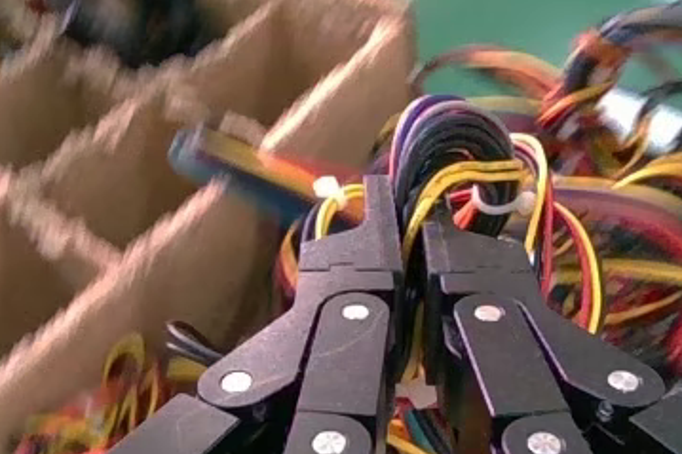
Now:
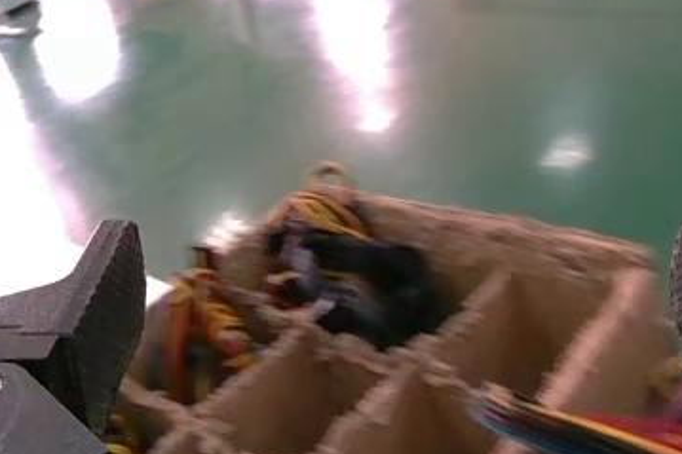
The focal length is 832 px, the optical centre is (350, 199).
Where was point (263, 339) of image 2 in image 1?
[7, 42]
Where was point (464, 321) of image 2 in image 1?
[223, 49]
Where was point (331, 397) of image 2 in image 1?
[83, 112]
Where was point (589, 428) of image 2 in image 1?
[271, 166]
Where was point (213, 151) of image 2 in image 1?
out of view
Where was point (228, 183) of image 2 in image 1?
out of view
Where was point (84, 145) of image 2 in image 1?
out of view
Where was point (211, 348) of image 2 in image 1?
out of view
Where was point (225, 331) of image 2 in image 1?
out of view
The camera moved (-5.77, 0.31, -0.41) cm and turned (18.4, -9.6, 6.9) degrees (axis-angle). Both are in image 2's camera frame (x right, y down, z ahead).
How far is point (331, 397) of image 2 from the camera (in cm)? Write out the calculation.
Same point in image 1: (83, 112)
Lens distortion: small
Corrected for the turn = (83, 112) rotated by (-18.4, 9.6, -6.9) degrees = (234, 405)
Shift in x = 234 - 331 = -97 px
Pixels from centre = 234 - 350 = -116 px
Depth = (focal length * move right - pixels from centre * move ahead) / shift = (832 * (-5.77) - (-116) * (-0.41)) / (-97) = (-4800.64 - 47.56) / (-97) = -4848.2 / (-97) = 50.0 cm
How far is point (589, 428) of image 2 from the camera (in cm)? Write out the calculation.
Same point in image 1: (271, 166)
Lens distortion: small
Corrected for the turn = (271, 166) rotated by (-18.4, 9.6, -6.9) degrees = (424, 441)
Shift in x = 424 - 589 = -165 px
Pixels from centre = 424 - 350 = 74 px
Depth = (focal length * move right - pixels from centre * move ahead) / shift = (832 * (-5.77) - 74 * (-0.41)) / (-165) = (-4800.64 - (-30.34)) / (-165) = -4770.3 / (-165) = 28.9 cm
